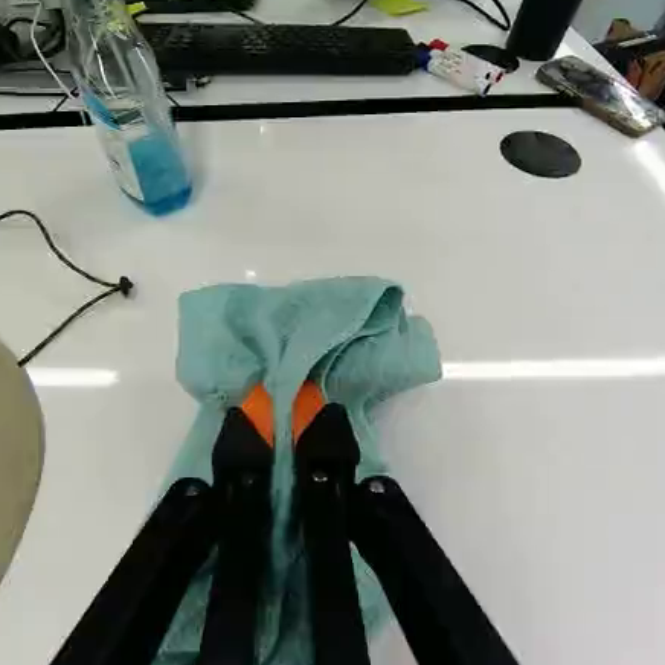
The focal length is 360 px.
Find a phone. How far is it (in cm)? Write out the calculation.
Pixel: (603, 92)
Opposite edges: (549, 59), (657, 127)
Size in pixels = √((657 - 549)² + (127 - 59)²) = 128 px
Physical size ≈ 17.1 cm
Distance from the camera = focal length · physical size / size in pixels = 360 · 17.1 / 128 = 48.1 cm
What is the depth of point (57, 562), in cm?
22.3
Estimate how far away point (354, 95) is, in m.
0.494
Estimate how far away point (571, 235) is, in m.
0.363
